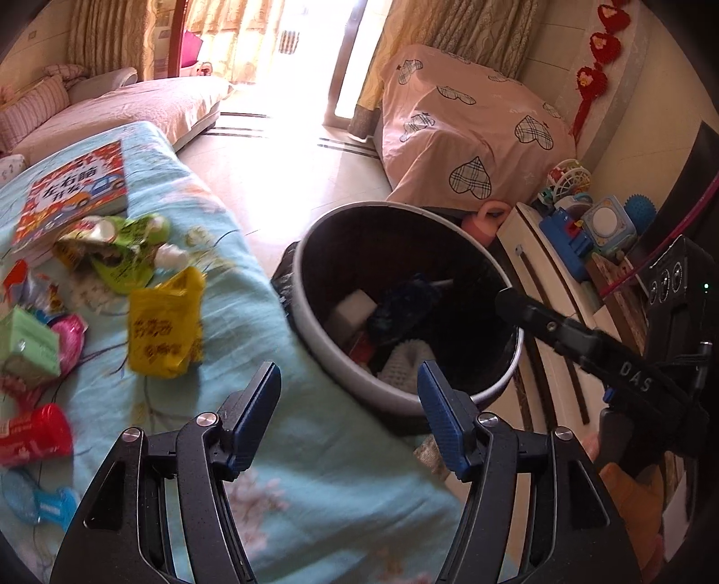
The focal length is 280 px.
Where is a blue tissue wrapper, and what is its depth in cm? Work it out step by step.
Position in the image: (409, 306)
Endpoints: (384, 293), (416, 325)
Span in the image = sqrt((416 - 384)^2 + (325 - 293)^2) = 45 px
Physical span ≈ 5.2 cm
Distance = focal length * physical span / span in the image = 280 * 5.2 / 45 = 32.4 cm
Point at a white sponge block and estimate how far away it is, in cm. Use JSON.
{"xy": [355, 308], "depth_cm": 30.1}
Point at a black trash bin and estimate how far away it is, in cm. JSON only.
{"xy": [310, 324], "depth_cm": 16.4}
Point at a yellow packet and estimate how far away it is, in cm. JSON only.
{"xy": [164, 330], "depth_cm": 12.7}
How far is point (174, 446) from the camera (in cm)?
6.5
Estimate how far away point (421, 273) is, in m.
0.295
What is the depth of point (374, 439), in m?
0.146
